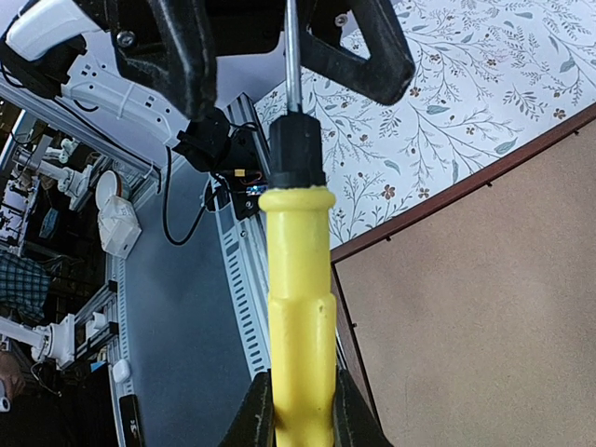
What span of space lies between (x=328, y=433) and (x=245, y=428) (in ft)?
0.082

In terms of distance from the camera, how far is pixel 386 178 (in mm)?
393

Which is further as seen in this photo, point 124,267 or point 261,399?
point 124,267

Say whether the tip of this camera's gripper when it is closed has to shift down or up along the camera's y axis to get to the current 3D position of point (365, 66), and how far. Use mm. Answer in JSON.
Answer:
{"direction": "up", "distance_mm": 101}

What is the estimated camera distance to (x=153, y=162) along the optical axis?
735 mm

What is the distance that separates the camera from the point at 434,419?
25.4cm

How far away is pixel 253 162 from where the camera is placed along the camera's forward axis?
0.526 metres

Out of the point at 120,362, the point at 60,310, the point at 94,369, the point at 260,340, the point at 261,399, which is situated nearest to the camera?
the point at 261,399

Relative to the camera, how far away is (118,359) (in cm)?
59.7

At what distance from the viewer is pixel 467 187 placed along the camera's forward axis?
0.317 meters

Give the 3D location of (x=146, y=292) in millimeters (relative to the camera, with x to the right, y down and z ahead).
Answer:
(-321, 149, 605)

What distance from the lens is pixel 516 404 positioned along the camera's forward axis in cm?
21.5

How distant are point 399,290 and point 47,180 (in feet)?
12.053

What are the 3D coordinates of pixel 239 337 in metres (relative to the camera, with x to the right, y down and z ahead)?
(-0.085, 0.165, 0.429)

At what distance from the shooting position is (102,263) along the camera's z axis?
2.522 metres

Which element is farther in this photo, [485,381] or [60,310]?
[60,310]

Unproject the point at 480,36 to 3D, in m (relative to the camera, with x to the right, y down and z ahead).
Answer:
(0.279, -0.286, 0.378)

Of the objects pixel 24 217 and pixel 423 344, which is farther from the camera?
pixel 24 217

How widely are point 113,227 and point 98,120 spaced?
249 mm

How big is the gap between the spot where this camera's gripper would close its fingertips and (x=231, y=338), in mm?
377

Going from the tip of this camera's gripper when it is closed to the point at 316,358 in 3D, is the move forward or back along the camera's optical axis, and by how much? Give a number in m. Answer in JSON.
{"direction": "back", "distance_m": 0.021}

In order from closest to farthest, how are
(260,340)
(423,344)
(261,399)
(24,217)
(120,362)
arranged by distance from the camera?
(261,399) → (423,344) → (260,340) → (120,362) → (24,217)

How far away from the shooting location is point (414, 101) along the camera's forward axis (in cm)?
40.7

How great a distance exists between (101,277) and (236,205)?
2625 millimetres

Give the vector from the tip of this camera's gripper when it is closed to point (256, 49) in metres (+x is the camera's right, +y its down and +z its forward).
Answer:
(-0.021, -0.130, 0.035)

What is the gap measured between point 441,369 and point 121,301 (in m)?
0.687

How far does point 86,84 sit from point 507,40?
0.595 metres
